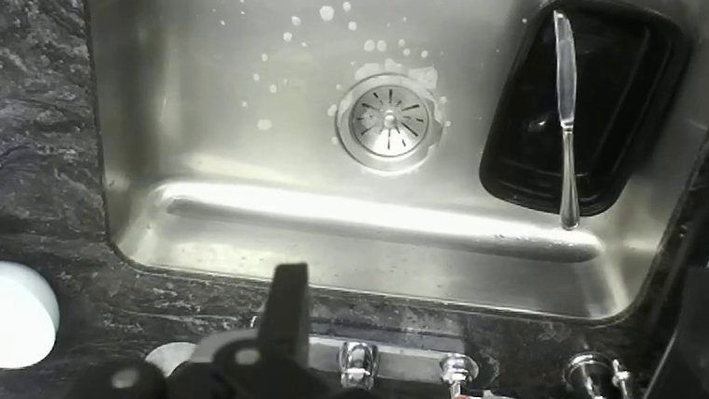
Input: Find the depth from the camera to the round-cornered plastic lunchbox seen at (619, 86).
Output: I'd say 696 mm.
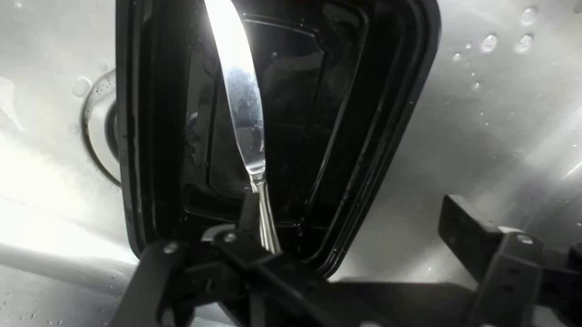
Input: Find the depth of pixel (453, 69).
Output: I'd say 221 mm.
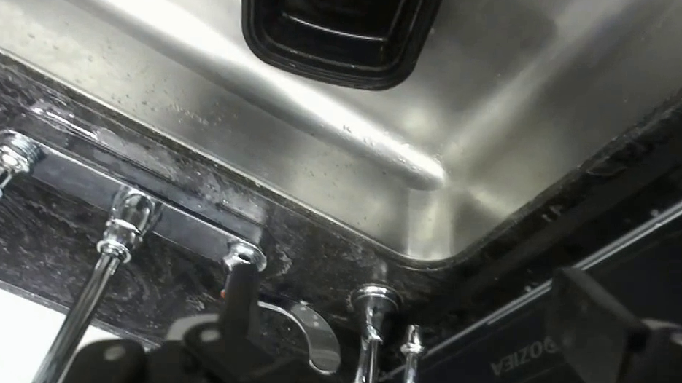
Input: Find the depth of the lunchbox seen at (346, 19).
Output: I'd say 498 mm.
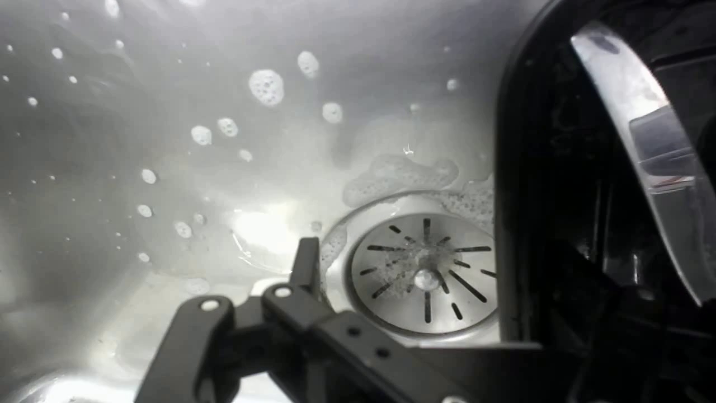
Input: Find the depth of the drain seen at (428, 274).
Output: I'd say 213 mm.
